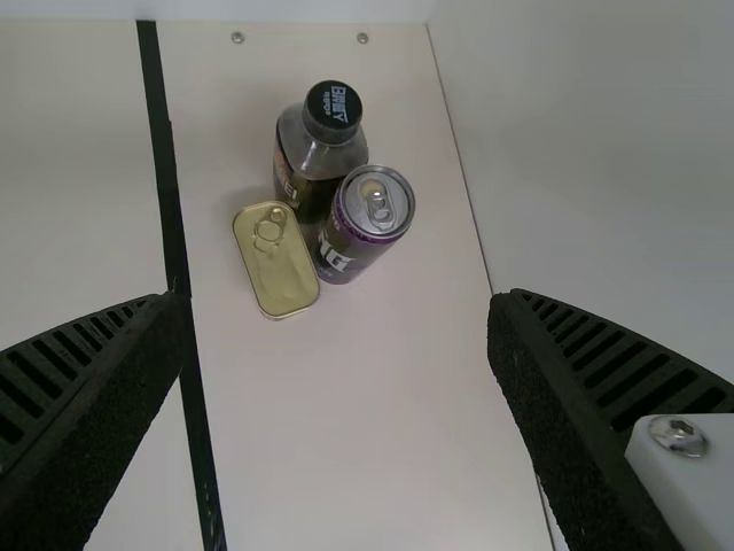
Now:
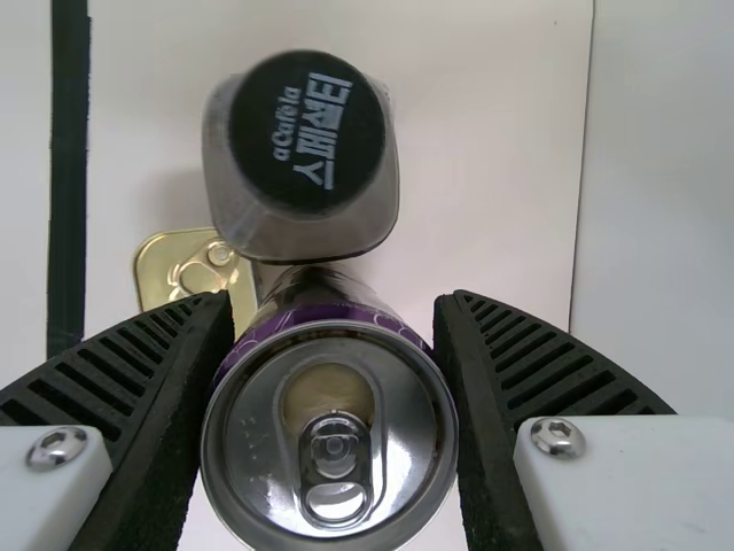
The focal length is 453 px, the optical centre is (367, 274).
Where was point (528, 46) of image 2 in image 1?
[409, 100]
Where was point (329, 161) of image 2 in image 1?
[344, 113]
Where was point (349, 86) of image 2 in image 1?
[345, 89]
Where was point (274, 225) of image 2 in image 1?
[321, 154]
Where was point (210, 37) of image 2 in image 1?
[239, 120]
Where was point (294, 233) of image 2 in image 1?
[329, 158]
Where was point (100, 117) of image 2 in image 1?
[185, 169]
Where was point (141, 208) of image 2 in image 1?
[216, 214]
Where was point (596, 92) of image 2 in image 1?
[452, 116]
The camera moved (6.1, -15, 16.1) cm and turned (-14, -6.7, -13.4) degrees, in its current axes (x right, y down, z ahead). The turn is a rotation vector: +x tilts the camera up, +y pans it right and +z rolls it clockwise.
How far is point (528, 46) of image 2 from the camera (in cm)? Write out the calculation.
Match in image 1: (409, 100)
Lens distortion: small
With the camera's turn undone = (409, 100) rotated by (14, 6.7, 13.4) degrees = (533, -24)
Parallax in y = -24 - 46 = -70 px
Pixels from centre = -24 - 274 = -298 px
Depth = (focal length · move down - pixels from centre · move ahead) / parallax = (453 · (-15) - (-298) · 16.1) / (-70) = (-6795 - (-4797.8)) / (-70) = -1997.2 / (-70) = 28.5 cm
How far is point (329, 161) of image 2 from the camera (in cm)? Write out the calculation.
Match in image 1: (344, 113)
Lens distortion: small
With the camera's turn undone = (344, 113) rotated by (14, 6.7, 13.4) degrees = (455, -22)
Parallax in y = -22 - 161 = -183 px
Pixels from centre = -22 - 274 = -296 px
Depth = (focal length · move down - pixels from centre · move ahead) / parallax = (453 · (-15) - (-296) · 16.1) / (-183) = (-6795 - (-4765.6)) / (-183) = -2029.4 / (-183) = 11.1 cm
